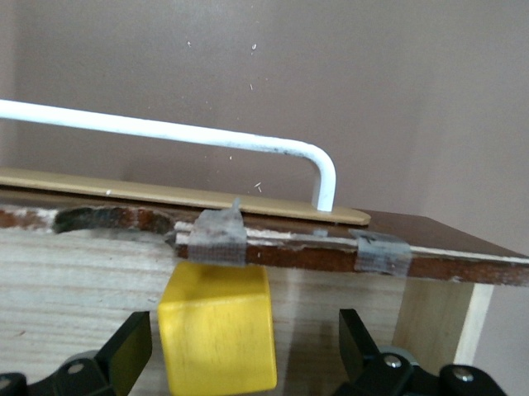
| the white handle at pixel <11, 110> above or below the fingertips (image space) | above |
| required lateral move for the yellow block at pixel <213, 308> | left |
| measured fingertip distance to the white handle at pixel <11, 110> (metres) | 0.138 |
